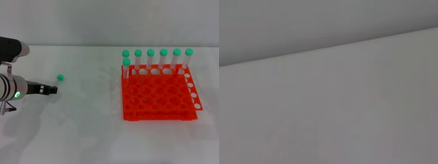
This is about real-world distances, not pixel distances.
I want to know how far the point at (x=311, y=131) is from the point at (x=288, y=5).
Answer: Roughly 11.1 centimeters.
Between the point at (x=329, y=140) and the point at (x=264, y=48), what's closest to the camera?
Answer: The point at (x=329, y=140).
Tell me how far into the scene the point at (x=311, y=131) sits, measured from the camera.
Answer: Roughly 34.5 centimeters.
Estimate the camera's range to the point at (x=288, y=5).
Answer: Roughly 38.9 centimeters.
